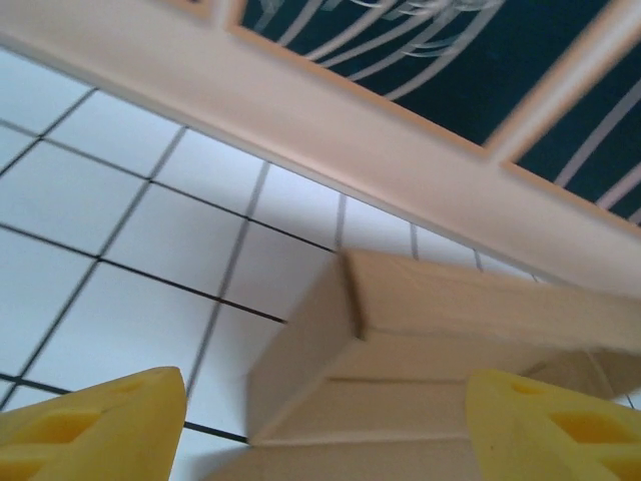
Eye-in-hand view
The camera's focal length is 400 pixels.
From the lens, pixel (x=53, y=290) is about 28.2 cm away.
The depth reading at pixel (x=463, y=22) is 37.7 cm.
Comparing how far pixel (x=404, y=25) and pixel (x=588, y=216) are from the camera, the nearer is pixel (x=404, y=25).
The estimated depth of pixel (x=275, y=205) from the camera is 42.8 cm.
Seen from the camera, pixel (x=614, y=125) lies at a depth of 43.1 cm.
